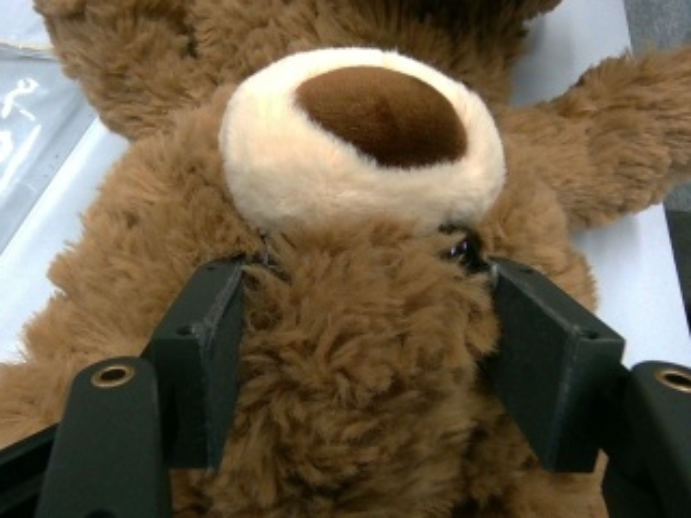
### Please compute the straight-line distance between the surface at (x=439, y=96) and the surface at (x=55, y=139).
23.5 cm

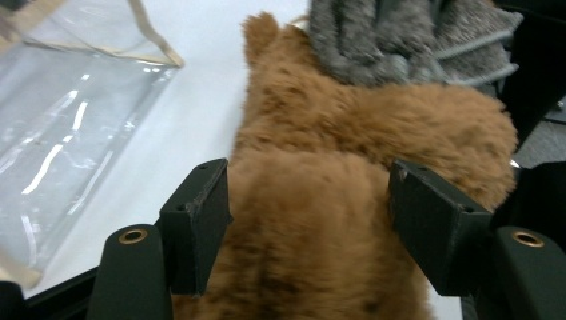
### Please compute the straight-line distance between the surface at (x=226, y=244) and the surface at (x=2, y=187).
26.8 cm

